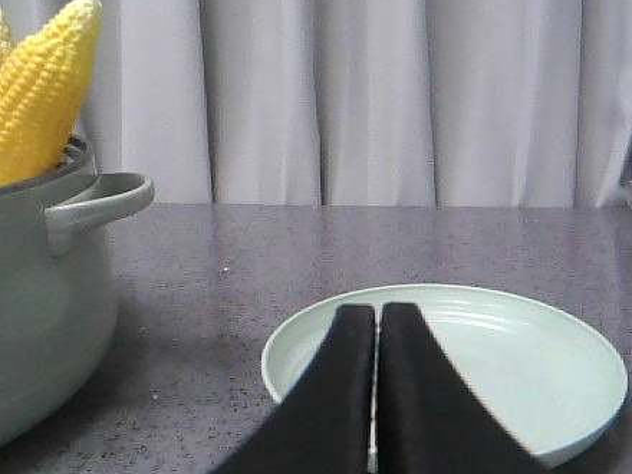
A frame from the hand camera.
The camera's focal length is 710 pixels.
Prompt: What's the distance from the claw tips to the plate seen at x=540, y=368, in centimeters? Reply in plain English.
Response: The plate seen at x=540, y=368 is located 31.9 cm from the end effector's fingertips.

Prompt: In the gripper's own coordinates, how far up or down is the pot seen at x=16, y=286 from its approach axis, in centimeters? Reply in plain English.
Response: The gripper's vertical error to the pot seen at x=16, y=286, expressed in its own frame, is 9.3 cm down.

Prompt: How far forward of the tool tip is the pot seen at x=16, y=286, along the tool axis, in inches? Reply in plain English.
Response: Measured along the approach axis, the fingertips are short of the pot seen at x=16, y=286 by 7.4 in.

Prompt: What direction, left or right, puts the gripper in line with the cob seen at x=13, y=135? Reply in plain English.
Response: To bring the tool in line with the cob seen at x=13, y=135, nudge it left.

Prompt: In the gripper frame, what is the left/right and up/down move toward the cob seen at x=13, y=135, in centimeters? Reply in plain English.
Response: To line the gripper up with the cob seen at x=13, y=135 in its own frame, it should move 17.5 cm left and 3.4 cm down.

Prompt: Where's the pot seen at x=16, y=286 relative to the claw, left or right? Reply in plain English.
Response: To line up with the pot seen at x=16, y=286, the gripper must shift left.

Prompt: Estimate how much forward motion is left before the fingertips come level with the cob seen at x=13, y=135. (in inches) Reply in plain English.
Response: To be level with the cob seen at x=13, y=135, the gripper must still advance 9.1 in.

